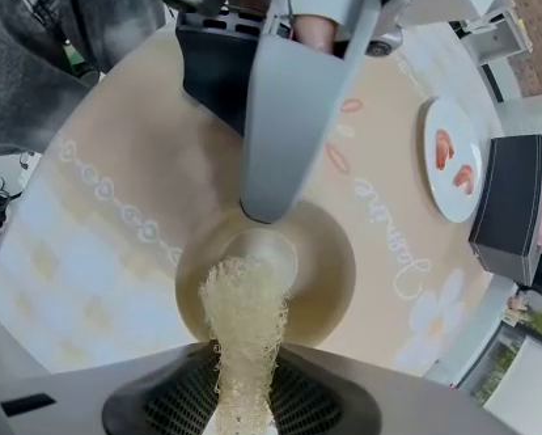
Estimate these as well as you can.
Query: Need depth of point (263, 201) from the camera. Roughly is fine.
Result: 91 mm.
Query: Need depth of point (72, 267) from the camera. Roughly is fine.
Result: 126 mm.
Query: Need depth of point (364, 290) from the camera. Roughly is fine.
Result: 198 mm.
Query: Need depth of point (255, 201) from the camera. Roughly is fine.
Result: 91 mm.
